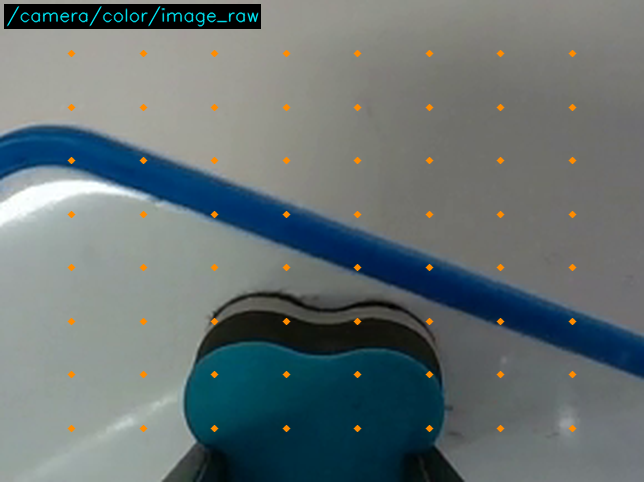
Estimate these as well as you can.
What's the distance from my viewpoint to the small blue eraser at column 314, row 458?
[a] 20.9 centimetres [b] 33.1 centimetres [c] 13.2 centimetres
c
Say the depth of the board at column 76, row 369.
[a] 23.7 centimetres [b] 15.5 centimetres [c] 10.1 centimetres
b
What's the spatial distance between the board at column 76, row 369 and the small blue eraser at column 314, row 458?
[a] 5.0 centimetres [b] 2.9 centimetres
a
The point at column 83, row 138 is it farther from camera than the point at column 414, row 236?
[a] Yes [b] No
b
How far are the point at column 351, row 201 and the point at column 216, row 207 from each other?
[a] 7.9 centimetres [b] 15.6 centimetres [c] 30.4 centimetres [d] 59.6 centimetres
b
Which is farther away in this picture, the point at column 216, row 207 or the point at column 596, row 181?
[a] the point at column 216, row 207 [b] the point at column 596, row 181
b
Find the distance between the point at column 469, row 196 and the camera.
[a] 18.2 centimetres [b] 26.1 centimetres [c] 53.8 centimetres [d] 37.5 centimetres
b
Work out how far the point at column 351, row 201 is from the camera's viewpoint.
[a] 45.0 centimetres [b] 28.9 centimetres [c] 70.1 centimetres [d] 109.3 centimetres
b
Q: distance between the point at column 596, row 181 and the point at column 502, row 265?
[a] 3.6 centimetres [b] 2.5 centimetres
a
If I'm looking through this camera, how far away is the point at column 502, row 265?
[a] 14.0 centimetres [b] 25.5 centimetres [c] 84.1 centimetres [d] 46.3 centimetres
b
